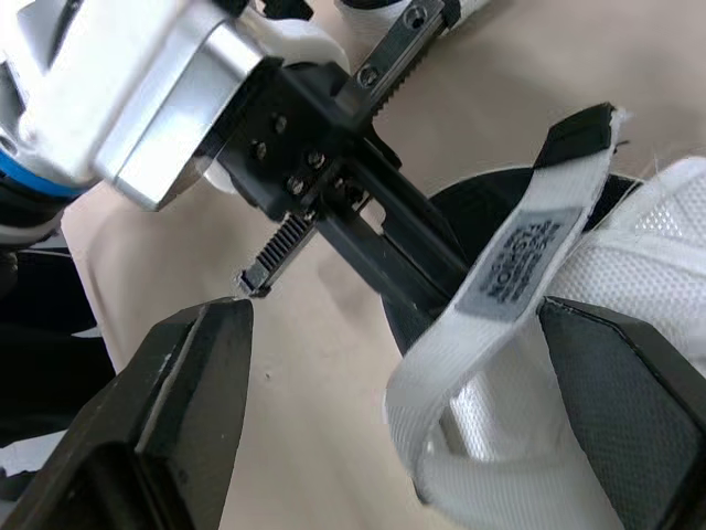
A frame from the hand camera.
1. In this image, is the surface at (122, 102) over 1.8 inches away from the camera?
Yes
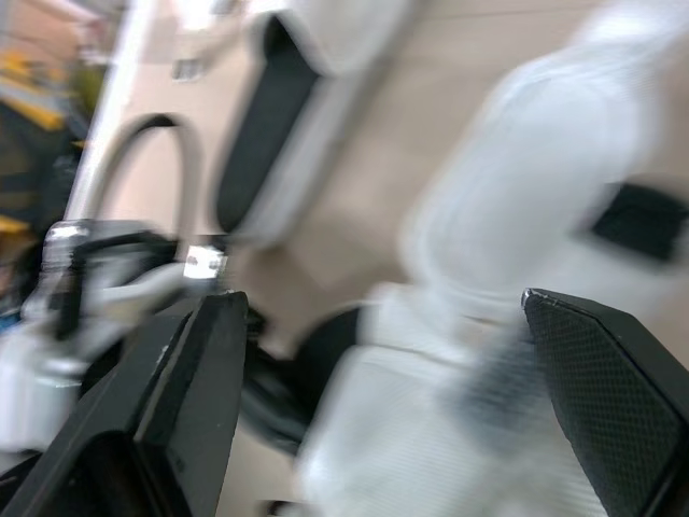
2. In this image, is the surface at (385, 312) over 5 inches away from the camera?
Yes
